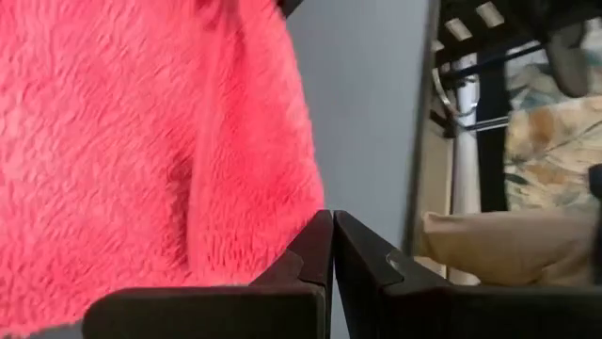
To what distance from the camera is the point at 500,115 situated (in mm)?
1860

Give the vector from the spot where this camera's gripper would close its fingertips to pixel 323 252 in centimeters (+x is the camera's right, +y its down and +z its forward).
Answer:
(-0.5, 0.0, -3.7)

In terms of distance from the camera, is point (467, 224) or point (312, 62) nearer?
point (312, 62)

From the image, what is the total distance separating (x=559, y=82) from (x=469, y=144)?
2.316 feet

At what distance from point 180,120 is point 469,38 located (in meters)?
0.476

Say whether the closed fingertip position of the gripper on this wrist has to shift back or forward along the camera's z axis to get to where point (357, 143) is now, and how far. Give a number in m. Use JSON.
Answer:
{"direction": "forward", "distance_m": 0.094}

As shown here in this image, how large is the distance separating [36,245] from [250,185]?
7.3cm

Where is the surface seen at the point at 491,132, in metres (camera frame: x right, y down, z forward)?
(1.176, -0.251, 1.892)

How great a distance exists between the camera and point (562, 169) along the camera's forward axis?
159.6 cm

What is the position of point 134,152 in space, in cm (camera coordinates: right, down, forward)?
(-6.4, -0.8, 11.5)

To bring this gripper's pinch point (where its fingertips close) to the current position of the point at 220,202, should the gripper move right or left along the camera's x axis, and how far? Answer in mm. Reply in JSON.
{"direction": "left", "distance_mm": 44}

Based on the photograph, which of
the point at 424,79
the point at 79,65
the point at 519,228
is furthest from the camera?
the point at 519,228

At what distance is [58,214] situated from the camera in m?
0.100

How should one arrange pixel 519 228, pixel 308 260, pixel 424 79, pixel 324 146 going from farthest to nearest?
pixel 519 228 → pixel 424 79 → pixel 324 146 → pixel 308 260

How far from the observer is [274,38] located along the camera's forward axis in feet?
0.438

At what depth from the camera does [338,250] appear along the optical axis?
8.9cm

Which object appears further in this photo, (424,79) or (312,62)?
(424,79)

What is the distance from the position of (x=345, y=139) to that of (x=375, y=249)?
0.422 ft

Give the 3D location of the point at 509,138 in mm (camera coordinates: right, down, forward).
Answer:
(1234, -201, 1811)

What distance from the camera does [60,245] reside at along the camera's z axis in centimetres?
9.9

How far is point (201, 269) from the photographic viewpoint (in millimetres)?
123

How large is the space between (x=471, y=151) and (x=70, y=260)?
2172mm

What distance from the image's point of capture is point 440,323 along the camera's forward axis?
0.123 ft

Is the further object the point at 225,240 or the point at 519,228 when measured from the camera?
the point at 519,228

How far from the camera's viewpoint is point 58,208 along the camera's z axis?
10.0 cm

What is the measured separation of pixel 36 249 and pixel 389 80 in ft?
0.743

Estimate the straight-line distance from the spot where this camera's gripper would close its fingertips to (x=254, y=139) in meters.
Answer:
0.050
